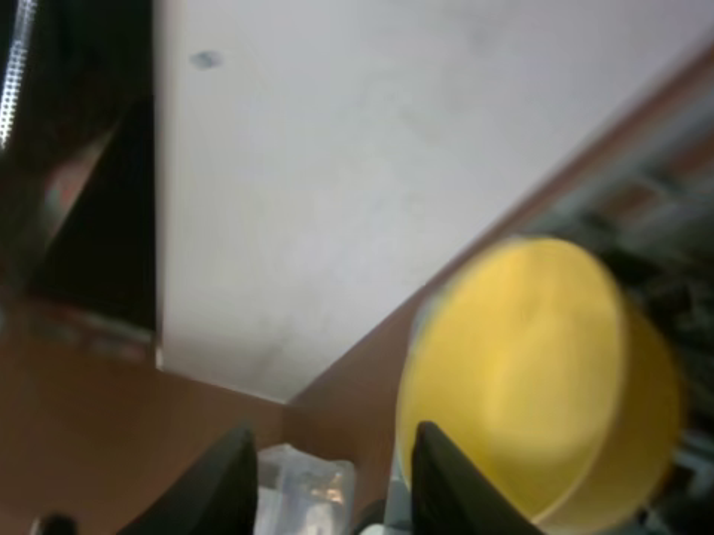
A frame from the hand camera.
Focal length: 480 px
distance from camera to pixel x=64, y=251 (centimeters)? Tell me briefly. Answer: Roughly 126.0 cm.
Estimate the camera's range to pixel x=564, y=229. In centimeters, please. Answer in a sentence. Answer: Its depth is about 26.6 cm.
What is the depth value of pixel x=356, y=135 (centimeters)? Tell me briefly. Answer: 47.6 cm.
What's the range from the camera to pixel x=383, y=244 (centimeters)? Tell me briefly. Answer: Somewhere near 62.4 cm.
